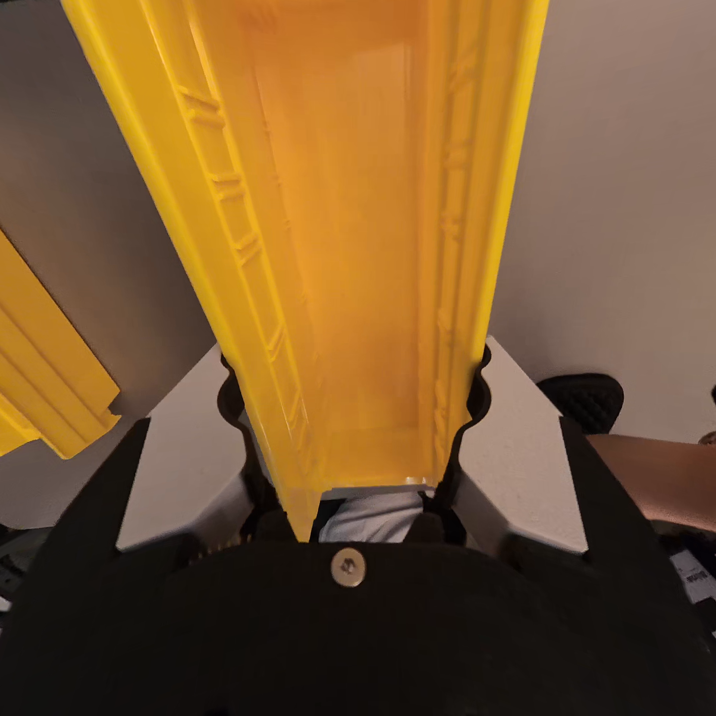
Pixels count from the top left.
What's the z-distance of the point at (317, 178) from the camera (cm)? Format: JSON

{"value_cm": 17.5}

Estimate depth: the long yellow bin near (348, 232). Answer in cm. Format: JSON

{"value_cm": 18.9}

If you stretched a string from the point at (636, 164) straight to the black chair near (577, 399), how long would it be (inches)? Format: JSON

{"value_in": 9.7}

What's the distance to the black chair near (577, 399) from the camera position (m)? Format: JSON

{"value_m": 0.371}

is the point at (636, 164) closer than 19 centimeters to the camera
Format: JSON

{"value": false}

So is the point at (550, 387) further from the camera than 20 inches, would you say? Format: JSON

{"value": false}

